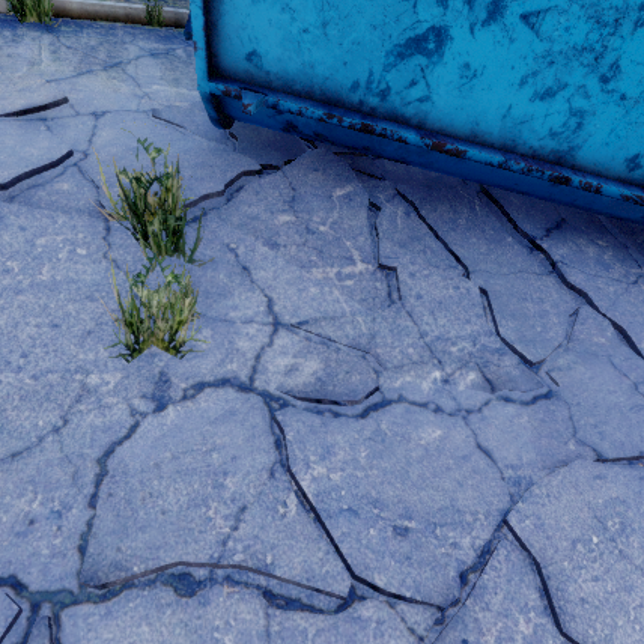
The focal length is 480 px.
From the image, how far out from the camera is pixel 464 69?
2.49 metres

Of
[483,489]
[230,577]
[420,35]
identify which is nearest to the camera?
[230,577]

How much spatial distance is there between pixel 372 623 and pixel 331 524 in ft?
1.16

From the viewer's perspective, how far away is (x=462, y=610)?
163cm

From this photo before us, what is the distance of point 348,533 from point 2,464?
1.31m

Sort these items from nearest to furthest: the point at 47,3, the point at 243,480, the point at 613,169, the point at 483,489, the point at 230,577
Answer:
the point at 230,577 < the point at 243,480 < the point at 483,489 < the point at 613,169 < the point at 47,3

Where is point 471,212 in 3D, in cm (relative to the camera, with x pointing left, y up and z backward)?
(-110, 78, -348)

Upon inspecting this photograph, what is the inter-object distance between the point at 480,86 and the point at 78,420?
2.48m

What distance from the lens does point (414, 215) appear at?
3344 millimetres

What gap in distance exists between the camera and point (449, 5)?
230 centimetres

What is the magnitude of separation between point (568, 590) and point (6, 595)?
1.94 meters

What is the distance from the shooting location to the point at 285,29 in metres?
2.56

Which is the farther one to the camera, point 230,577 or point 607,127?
point 607,127

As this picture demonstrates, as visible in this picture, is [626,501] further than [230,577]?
Yes

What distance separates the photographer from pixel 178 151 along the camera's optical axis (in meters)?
3.47

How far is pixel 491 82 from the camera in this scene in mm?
2497

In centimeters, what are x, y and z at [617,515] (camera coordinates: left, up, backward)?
(-130, -85, -196)

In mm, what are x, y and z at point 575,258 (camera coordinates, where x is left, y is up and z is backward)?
(-1763, 435, -3232)

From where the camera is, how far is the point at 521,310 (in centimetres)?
281

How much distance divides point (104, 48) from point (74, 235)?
265 centimetres

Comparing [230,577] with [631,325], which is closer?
[230,577]

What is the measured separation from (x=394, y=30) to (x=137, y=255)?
1730mm

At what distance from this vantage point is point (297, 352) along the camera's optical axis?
2409 mm
